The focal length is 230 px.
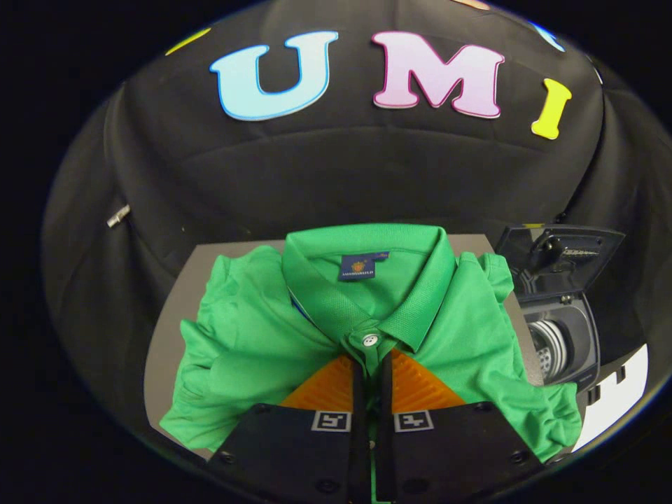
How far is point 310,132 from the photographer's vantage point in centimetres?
52.3

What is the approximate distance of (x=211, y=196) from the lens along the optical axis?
671 mm

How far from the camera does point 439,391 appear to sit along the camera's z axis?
0.261ft

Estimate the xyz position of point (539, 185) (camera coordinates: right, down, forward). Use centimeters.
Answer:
(71.8, -29.8, 55.4)

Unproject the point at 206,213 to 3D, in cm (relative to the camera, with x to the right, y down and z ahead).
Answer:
(-47.6, -16.0, 72.7)

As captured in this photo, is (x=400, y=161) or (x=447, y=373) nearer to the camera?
(x=447, y=373)

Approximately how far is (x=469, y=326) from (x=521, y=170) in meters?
0.743

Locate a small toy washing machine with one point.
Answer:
(582,350)

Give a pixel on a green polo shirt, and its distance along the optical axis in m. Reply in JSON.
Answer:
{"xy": [252, 343], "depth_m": 0.167}

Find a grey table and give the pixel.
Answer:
(164, 350)

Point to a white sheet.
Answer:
[616, 399]

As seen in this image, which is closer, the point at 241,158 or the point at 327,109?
the point at 327,109

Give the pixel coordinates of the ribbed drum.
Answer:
(548, 346)

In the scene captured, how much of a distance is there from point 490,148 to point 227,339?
77.3 centimetres

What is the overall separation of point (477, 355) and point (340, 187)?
24.37 inches

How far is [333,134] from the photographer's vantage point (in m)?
0.526

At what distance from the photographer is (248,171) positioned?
0.610m

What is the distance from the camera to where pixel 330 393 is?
8.9cm

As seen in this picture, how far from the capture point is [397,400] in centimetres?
7.8

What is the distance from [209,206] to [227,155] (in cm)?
22.8

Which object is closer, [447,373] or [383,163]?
[447,373]

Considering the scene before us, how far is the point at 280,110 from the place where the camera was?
46.5cm
